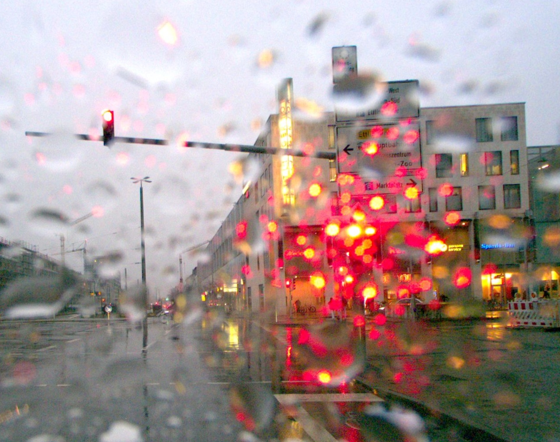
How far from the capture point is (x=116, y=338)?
36.0m

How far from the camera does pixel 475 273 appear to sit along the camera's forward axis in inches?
1964

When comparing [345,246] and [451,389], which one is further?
[345,246]

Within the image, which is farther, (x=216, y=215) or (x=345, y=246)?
(x=216, y=215)

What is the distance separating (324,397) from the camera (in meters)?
6.65

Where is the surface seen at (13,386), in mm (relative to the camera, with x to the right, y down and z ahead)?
(-4821, 2892, 6660)

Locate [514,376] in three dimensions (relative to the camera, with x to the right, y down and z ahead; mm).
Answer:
(3940, 2701, 8156)

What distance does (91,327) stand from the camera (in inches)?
1392

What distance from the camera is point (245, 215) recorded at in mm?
62975

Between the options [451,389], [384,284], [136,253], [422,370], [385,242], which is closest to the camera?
[451,389]

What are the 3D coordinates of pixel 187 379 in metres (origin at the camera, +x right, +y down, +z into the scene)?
(-1.74, 2.95, 7.67)

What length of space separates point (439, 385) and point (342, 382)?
59.2 inches

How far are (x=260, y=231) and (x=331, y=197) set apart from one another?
135 ft

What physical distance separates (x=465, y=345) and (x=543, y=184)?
50289 millimetres

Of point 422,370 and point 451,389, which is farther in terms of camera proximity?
point 422,370

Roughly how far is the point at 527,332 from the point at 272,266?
33007 mm

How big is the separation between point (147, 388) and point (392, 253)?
47300mm

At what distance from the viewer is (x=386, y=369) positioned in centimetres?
924

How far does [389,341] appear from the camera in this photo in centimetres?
1469

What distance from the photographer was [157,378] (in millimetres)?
7561

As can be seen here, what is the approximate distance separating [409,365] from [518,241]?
21.8 meters

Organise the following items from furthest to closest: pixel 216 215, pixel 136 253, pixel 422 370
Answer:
pixel 216 215
pixel 136 253
pixel 422 370

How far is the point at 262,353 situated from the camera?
54.8 meters
